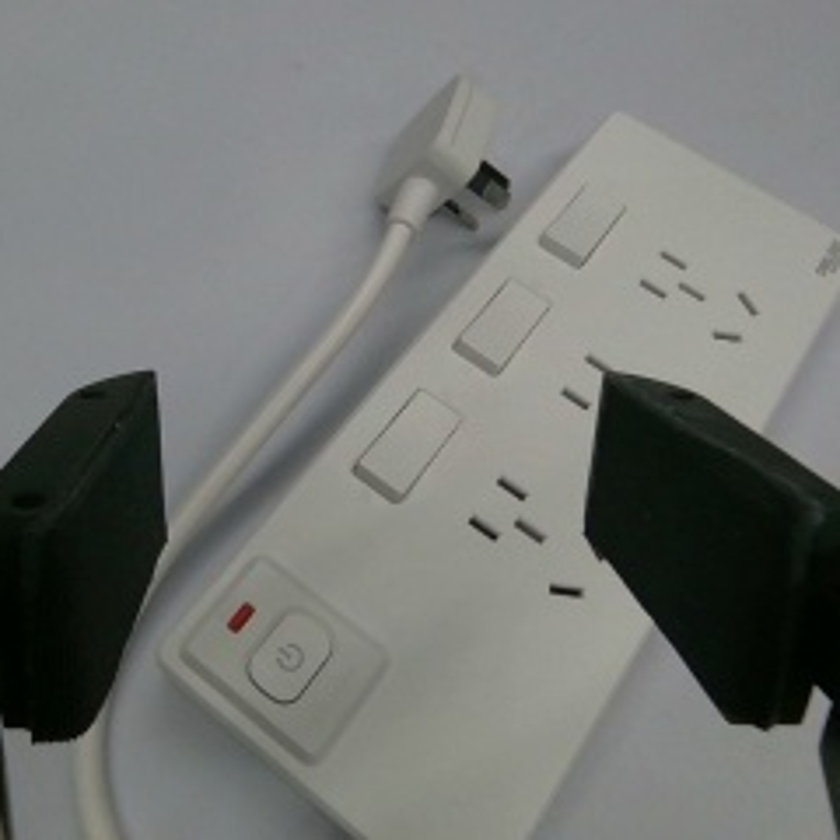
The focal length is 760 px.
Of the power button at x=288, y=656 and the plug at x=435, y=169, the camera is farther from the plug.
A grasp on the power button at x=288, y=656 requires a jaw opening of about 0.7 inches.
